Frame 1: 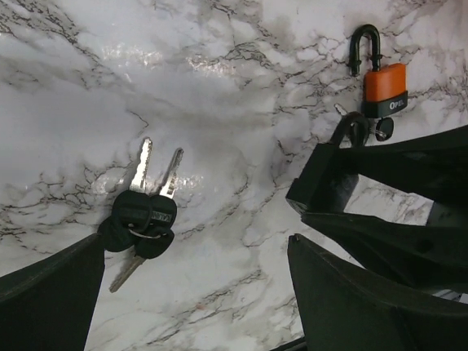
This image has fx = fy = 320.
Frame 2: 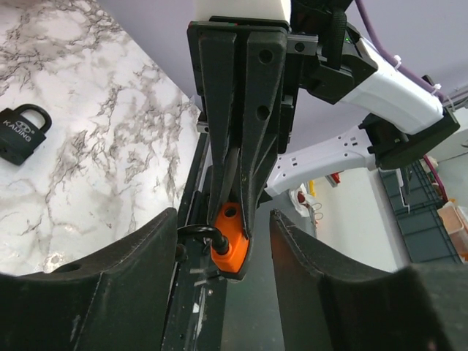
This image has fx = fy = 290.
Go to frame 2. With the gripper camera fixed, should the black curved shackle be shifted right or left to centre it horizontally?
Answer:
right
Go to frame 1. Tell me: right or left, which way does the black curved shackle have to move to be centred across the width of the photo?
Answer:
left
